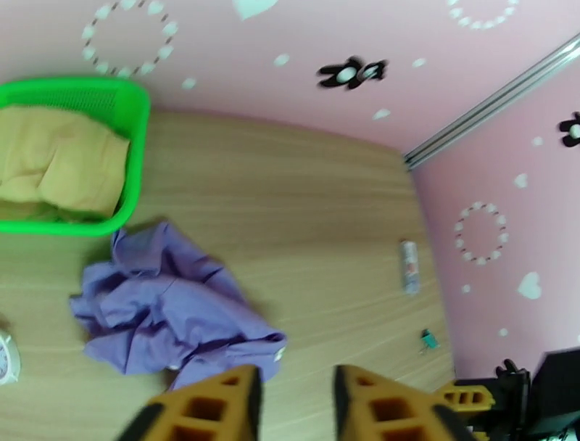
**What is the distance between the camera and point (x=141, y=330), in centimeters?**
roughly 35.3 cm

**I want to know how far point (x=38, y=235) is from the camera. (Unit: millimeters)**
roughly 337 mm

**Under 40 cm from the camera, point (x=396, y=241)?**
no

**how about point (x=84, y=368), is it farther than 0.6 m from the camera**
no

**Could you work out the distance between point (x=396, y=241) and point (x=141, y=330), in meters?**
roughly 0.585 m

